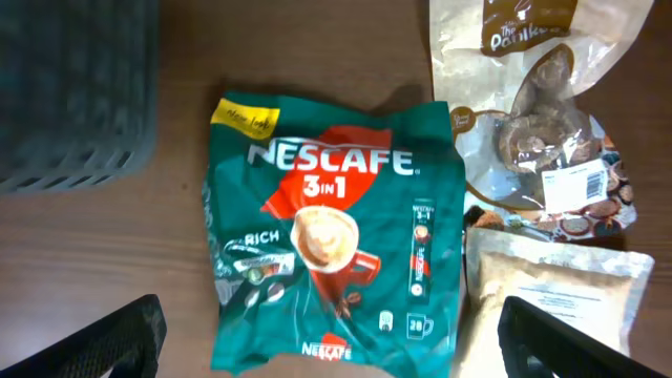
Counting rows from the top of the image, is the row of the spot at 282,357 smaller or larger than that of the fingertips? larger
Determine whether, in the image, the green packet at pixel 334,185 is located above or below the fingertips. above
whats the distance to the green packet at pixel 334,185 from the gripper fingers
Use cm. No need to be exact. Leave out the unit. 16
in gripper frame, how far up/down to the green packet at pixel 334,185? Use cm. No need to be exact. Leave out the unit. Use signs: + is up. -3
